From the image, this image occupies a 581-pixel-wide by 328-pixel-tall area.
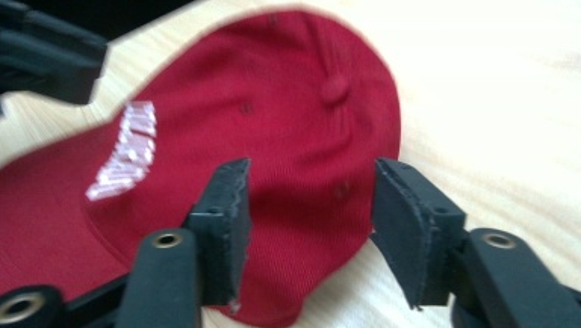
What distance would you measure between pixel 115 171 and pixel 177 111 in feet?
0.168

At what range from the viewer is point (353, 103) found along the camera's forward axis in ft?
0.570

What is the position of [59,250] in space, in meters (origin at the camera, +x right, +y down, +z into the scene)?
(-0.134, 0.050, 0.187)

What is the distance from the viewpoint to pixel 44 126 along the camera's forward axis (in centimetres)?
28.2

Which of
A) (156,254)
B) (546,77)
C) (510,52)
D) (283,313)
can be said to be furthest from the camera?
(510,52)

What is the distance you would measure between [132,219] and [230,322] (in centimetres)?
7.4

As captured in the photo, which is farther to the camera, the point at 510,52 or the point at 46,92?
the point at 510,52

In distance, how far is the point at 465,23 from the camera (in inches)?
11.60

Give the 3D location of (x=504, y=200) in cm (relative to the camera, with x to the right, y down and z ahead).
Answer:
(11.1, 1.9, 17.2)

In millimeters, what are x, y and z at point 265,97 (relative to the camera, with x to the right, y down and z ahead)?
(-16, -41, 205)

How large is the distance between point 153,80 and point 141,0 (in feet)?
1.295

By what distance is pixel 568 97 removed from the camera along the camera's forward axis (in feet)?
0.706

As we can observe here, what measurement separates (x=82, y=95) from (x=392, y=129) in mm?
158

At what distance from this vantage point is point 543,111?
0.689 ft

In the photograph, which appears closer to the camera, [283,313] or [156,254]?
[156,254]

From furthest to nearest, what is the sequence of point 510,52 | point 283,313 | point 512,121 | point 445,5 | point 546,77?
point 445,5, point 510,52, point 546,77, point 512,121, point 283,313

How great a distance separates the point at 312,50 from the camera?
0.197m

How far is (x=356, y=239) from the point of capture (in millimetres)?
149

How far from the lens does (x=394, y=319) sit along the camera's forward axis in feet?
0.462

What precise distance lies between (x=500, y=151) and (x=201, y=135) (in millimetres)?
175

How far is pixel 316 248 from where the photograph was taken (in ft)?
0.482

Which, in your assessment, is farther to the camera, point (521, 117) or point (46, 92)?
point (521, 117)

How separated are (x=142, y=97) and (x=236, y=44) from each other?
0.230 feet
